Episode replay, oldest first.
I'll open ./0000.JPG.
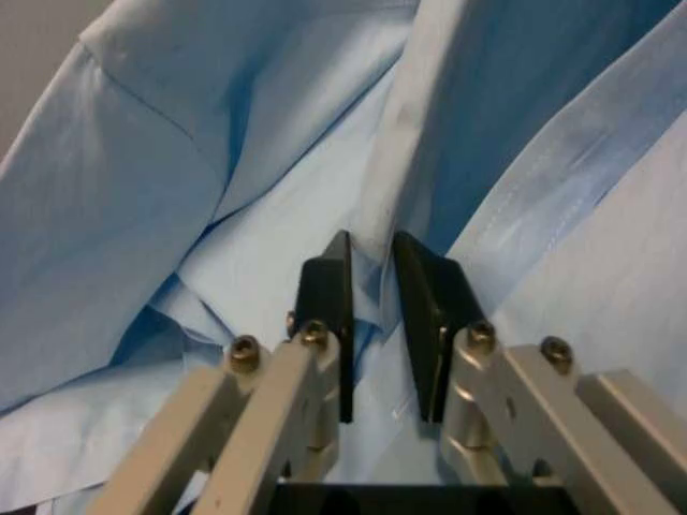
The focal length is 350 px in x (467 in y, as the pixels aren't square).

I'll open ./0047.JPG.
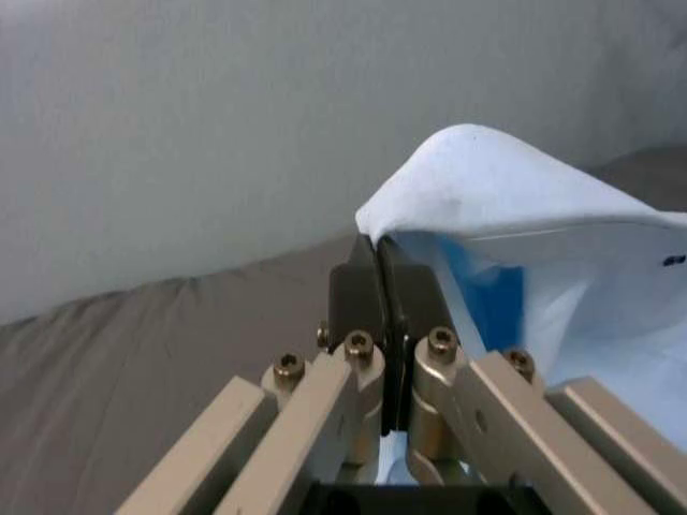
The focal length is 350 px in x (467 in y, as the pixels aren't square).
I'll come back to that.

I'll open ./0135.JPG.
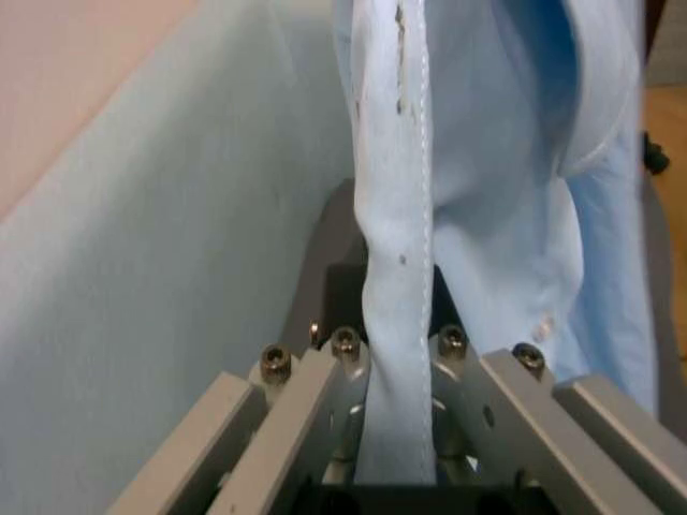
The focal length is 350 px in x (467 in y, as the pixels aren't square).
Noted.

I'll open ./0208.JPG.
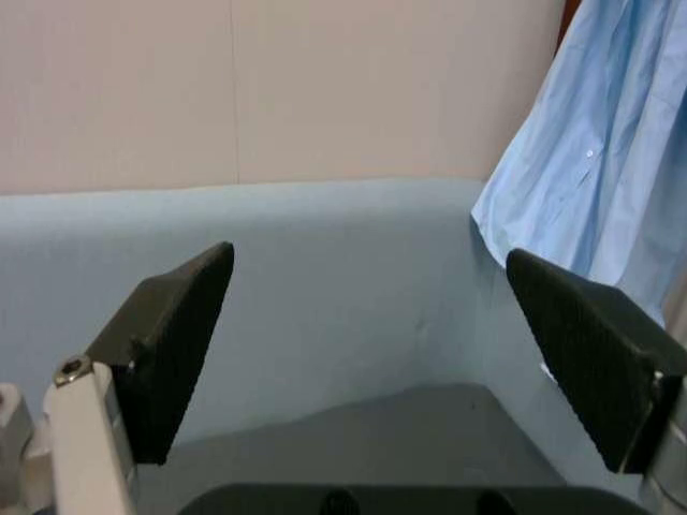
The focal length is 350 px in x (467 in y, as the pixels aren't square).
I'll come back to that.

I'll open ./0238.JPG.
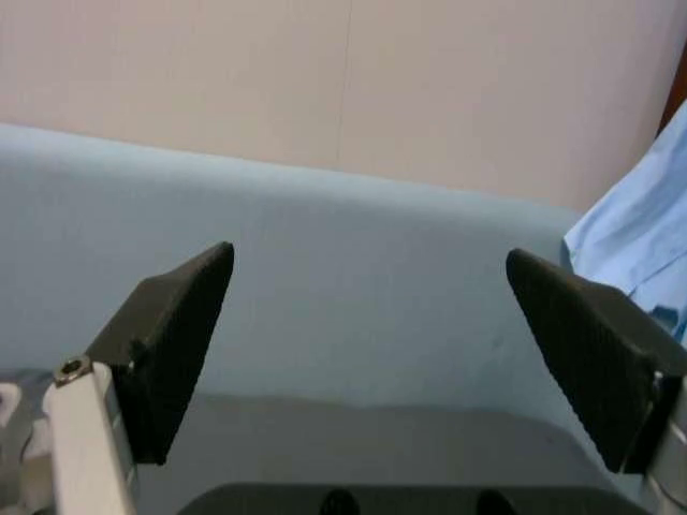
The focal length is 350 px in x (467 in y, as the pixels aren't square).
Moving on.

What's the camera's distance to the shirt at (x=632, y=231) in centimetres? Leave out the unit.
72.2
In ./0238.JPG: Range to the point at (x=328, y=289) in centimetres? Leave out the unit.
76.2
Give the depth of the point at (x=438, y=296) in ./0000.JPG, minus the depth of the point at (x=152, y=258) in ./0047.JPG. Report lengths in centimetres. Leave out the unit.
-49.4
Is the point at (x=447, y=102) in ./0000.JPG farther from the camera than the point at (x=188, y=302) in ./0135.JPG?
No
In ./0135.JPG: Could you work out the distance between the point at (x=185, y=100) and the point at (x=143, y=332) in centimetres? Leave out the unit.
25.4
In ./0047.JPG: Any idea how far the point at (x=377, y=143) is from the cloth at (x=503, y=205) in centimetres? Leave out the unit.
40.7
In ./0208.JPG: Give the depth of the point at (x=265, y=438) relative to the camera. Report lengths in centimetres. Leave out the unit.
73.1
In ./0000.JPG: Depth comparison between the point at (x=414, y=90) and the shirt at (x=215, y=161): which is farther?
shirt at (x=215, y=161)
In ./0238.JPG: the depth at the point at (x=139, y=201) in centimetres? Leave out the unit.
71.0
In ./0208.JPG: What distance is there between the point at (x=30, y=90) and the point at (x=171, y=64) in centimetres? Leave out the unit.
23.9
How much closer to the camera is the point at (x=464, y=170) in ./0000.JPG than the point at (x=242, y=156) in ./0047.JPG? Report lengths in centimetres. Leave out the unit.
36.7
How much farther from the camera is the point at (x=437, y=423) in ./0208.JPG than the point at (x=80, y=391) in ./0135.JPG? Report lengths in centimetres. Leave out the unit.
41.4
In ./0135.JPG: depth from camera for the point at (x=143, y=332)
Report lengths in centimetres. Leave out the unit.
42.4
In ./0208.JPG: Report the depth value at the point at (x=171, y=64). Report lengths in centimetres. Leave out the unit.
66.2
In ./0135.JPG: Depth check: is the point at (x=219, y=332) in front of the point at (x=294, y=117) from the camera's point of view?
Yes
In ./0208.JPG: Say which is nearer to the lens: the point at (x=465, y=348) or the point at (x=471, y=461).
point at (x=471, y=461)
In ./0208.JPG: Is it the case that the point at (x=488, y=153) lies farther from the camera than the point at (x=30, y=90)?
Yes
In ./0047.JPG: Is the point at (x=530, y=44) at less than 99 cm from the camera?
Yes
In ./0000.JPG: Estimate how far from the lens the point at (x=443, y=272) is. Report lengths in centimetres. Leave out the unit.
11.8
